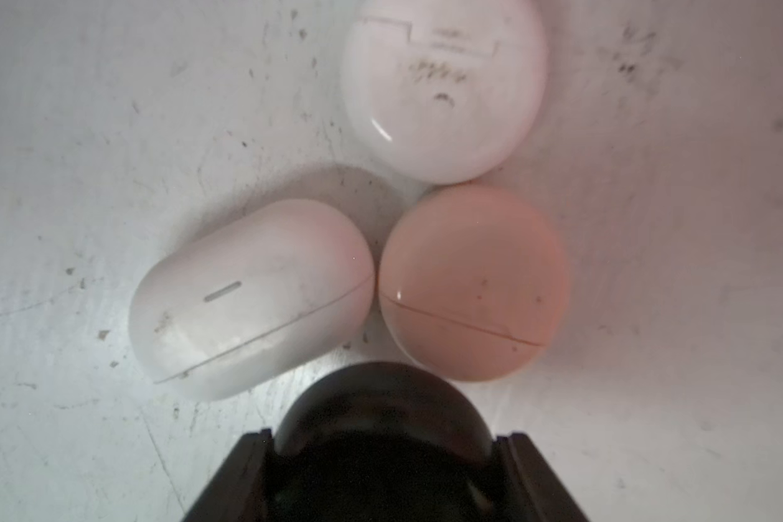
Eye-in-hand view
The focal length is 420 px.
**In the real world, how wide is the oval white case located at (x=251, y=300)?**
approximately 3.8 cm

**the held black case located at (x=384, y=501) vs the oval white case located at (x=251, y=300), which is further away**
the oval white case

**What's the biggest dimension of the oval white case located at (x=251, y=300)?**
approximately 6.4 cm

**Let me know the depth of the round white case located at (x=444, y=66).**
approximately 9.3 cm

